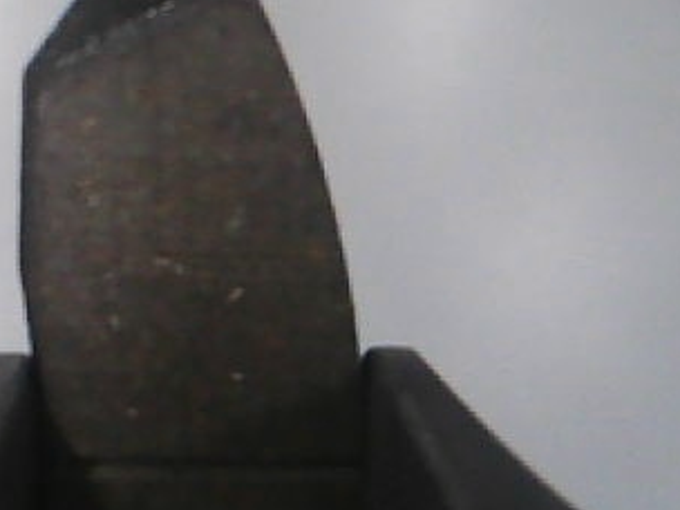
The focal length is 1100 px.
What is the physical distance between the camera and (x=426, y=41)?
6.548 ft

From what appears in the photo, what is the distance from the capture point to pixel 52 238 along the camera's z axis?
121mm

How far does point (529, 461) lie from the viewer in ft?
4.49

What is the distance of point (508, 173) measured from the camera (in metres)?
1.75

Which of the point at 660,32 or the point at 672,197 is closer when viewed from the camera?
the point at 672,197

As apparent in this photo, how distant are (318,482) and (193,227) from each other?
3.1 centimetres

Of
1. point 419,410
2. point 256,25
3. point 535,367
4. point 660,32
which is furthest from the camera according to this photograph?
point 660,32

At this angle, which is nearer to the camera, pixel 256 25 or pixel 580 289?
pixel 256 25

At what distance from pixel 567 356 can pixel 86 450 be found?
1.42 meters

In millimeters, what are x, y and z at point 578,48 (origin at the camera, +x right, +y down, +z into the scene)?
(423, -373, 2025)

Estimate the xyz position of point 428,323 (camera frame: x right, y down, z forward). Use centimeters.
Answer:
(11.5, 8.9, 151.0)

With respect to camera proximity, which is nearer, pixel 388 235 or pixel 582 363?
pixel 582 363

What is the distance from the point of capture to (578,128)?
185.0 centimetres

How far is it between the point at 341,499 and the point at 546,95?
6.050 feet

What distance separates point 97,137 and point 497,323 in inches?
55.98

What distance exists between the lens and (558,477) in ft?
4.42

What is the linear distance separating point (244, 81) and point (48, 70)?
0.02 meters

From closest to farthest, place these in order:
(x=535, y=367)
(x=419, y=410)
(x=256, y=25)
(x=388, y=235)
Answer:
(x=419, y=410)
(x=256, y=25)
(x=535, y=367)
(x=388, y=235)

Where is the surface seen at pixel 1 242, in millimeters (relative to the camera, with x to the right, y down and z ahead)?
(-472, -14, 1504)

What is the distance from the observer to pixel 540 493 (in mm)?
104

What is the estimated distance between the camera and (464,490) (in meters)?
0.10

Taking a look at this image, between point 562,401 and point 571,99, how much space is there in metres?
0.65

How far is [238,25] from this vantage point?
0.429 feet
